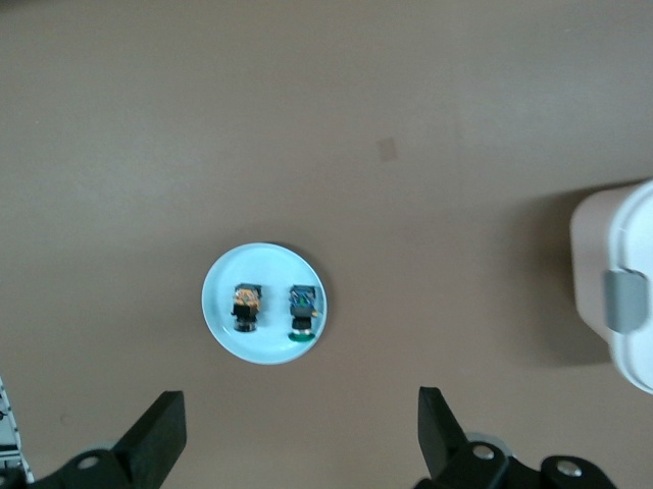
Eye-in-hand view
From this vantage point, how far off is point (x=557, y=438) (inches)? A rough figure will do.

23

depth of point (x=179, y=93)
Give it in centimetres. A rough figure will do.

55

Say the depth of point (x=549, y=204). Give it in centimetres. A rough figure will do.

53

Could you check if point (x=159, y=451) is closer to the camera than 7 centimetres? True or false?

False.

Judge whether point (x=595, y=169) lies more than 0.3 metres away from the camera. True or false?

True.

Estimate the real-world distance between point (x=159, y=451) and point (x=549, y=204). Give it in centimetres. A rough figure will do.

55

